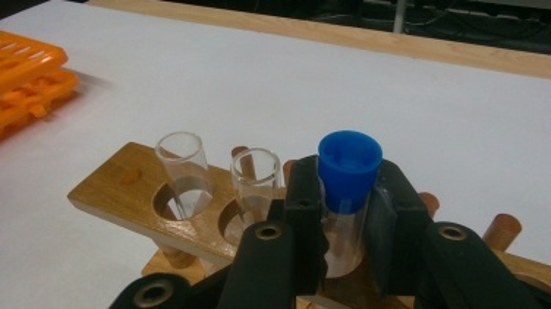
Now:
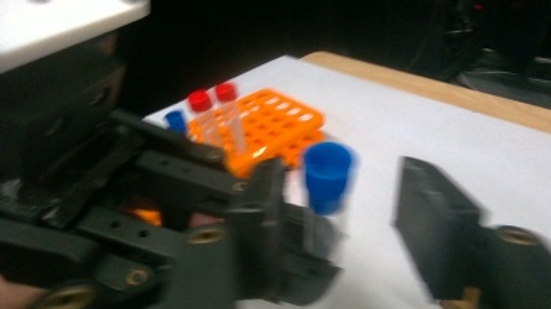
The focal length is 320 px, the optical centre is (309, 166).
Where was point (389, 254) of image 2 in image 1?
hidden
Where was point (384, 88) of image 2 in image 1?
[171, 21]
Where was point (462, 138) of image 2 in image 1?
[241, 58]
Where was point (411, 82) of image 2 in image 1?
[207, 15]
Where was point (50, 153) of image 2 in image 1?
out of view
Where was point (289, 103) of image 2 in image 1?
[18, 41]
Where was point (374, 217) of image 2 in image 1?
hidden
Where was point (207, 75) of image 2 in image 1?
out of view
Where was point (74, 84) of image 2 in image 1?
moved
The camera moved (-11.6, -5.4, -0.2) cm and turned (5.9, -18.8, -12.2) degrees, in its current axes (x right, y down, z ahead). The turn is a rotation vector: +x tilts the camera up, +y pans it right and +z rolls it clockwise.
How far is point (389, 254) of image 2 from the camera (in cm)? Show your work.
Match in image 1: hidden, so can't triangulate
Depth by eye ~ 27.3 cm
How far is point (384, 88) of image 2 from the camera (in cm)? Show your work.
Match in image 1: (171, 21)
Lens distortion: small
Without the rotation = (171, 21) rotated by (-5.9, 18.8, 12.2) degrees = (312, 54)
Shift in x = 312 - 384 = -72 px
Pixels from centre = 312 - 309 = 3 px
Depth = (focal length * move right - pixels from centre * move ahead) / shift = (320 * (-11.6) - 3 * (-0.2)) / (-72) = (-3712 - (-0.6)) / (-72) = -3711.4 / (-72) = 51.5 cm
